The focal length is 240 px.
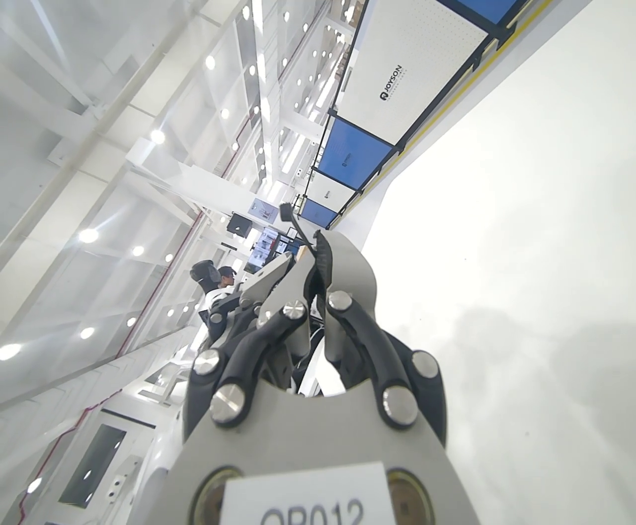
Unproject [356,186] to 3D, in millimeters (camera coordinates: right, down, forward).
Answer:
(614, -1102, 3941)

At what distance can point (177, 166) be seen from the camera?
371.7 cm

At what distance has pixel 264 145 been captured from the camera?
228.39 inches

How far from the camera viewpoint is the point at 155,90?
3262 mm

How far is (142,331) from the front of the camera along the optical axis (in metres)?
5.111

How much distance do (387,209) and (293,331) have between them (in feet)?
1.825

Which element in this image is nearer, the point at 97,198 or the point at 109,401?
the point at 97,198

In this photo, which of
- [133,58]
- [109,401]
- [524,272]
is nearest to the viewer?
[524,272]

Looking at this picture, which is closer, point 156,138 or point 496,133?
point 496,133

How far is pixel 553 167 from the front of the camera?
20.5cm

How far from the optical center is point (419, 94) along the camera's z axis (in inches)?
88.88

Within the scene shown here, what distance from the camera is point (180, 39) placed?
11.087 ft

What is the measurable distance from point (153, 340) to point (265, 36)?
7.218 meters

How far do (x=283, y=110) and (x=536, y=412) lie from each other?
6.676 m

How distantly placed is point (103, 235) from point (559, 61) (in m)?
5.219

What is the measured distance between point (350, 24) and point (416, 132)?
5.056 metres

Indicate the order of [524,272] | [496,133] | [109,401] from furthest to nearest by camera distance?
[109,401]
[496,133]
[524,272]

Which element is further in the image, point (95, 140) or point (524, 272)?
point (95, 140)

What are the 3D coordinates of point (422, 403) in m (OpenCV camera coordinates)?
(0.029, 0.045, 0.065)

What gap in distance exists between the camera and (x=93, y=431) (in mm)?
4293

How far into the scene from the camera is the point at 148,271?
16.168 feet

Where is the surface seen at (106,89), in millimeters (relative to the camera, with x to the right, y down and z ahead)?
(-2789, -2047, 2834)

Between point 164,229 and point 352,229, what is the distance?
4.142 m
